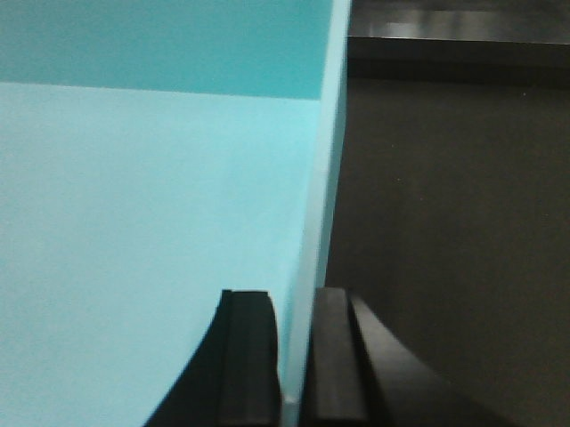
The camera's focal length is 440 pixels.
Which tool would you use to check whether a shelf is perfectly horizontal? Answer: A spirit level
how far away is the bin near (134, 223) from the camera in this shot
Roughly is fine. Answer in a sentence. Answer: That's 226 mm.
What's the depth to point (355, 348)? Roughly is fine. Tell me briefly. Answer: About 99 mm.
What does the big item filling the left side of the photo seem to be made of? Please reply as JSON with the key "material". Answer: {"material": "plastic"}
Which is closer to the camera if you compare point (506, 220) and point (16, 75)? Tell me briefly. Answer: Looks like point (16, 75).
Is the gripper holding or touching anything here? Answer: Its two dark fingers are on either side of the light-blue bin's rim, though it's not clear whether they are gripping it.
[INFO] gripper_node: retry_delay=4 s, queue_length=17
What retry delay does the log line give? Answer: The log line gives a retry delay of 4 s.
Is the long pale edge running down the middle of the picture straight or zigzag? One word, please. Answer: Straight
Of point (68, 172) and point (388, 334), which is a longer way from the camera? Tell me briefly. Answer: Point (68, 172), I'd say.
